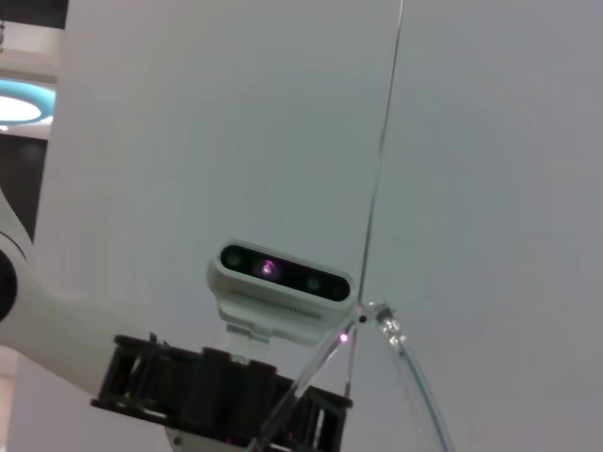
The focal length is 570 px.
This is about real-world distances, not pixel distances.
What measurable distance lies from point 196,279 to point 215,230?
2.49 inches

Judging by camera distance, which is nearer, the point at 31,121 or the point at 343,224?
the point at 343,224

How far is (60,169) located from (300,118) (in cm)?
30.0

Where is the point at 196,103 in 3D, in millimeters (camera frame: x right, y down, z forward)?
(-135, -150, 691)

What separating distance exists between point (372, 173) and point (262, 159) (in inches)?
5.24

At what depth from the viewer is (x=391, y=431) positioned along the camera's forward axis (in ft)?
2.218

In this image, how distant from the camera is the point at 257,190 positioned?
685 mm

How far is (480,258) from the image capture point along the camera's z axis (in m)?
0.669

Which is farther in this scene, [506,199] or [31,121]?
[31,121]

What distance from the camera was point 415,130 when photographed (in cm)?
67.3

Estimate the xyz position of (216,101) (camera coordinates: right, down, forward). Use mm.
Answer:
(-110, -152, 689)

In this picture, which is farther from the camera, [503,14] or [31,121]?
[31,121]

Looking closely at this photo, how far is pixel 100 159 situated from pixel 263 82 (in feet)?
0.722

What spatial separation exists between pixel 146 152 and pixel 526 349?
1.662ft

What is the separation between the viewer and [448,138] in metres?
0.670

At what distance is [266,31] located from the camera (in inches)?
27.00

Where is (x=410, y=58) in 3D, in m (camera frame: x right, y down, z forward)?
(0.120, -0.198, 0.674)

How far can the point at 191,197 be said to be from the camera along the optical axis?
691 mm

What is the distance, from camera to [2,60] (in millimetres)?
3012

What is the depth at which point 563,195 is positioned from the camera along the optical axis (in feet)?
2.170

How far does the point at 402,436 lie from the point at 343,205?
0.920ft
